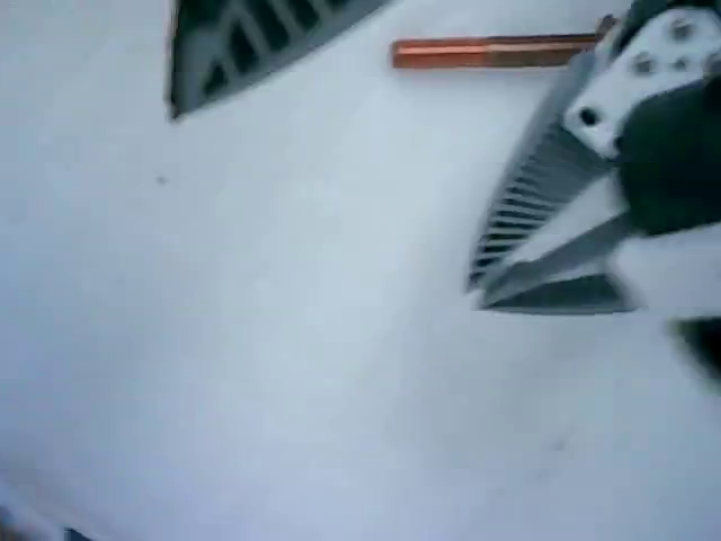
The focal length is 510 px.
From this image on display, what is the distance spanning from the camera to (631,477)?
29.3 cm

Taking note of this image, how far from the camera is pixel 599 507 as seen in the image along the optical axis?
0.942 feet

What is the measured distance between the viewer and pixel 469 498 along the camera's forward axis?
0.939ft

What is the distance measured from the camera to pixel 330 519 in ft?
0.922

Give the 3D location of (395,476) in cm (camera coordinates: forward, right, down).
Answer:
(28.8, 1.3, 11.6)

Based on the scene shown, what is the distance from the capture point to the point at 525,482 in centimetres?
29.0

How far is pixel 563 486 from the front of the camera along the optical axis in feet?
0.951

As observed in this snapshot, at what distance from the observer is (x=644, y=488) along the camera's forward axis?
0.953ft

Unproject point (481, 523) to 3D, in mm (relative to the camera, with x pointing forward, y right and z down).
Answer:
(282, 60, 140)

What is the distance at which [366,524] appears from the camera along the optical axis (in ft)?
0.920
